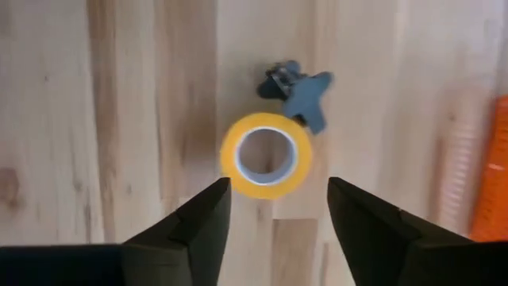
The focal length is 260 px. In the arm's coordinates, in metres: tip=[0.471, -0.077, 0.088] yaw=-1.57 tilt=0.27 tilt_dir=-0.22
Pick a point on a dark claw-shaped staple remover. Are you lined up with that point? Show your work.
Dark claw-shaped staple remover: pixel (301, 97)
Spot straight below the gripper: (266, 155)
Error right in the picture ≈ 0.016 m
Error up in the picture ≈ 0.042 m
Picture right, in the arm's axes = (cos(yaw), sin(yaw)) = (cos(-1.57), sin(-1.57)) = (0.001, -1.000)
Picture up, in the arm's axes = (-sin(yaw), cos(yaw)) = (1.000, 0.001)
Move = error right × picture right + error up × picture up = 0.016 × (0.001, -1.000) + 0.042 × (1.000, 0.001) = (0.042, -0.016) m
Target = tip + move = (0.471, -0.077) + (0.042, -0.016) = (0.513, -0.093) m
Length of the move = √(0.042² + (-0.016)²) = 0.045 m
Lined up (within 0.02 m)? 0.045 ≥ 0.02, so no
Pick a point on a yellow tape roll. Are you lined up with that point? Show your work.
Yellow tape roll: pixel (267, 187)
Spot straight below the gripper: (266, 155)
Error right in the picture ≈ -0.002 m
Error up in the picture ≈ -0.018 m
Picture right, in the arm's axes = (cos(yaw), sin(yaw)) = (cos(-1.57), sin(-1.57)) = (0.001, -1.000)
Picture up, in the arm's axes = (-sin(yaw), cos(yaw)) = (1.000, 0.001)
Move = error right × picture right + error up × picture up = -0.002 × (0.001, -1.000) + (-0.018) × (1.000, 0.001) = (-0.018, 0.002) m
Target = tip + move = (0.471, -0.077) + (-0.018, 0.002) = (0.453, -0.075) m
Length of the move = √((-0.018)² + 0.002²) = 0.018 m
Lined up (within 0.02 m)? 0.018 < 0.02, so yes
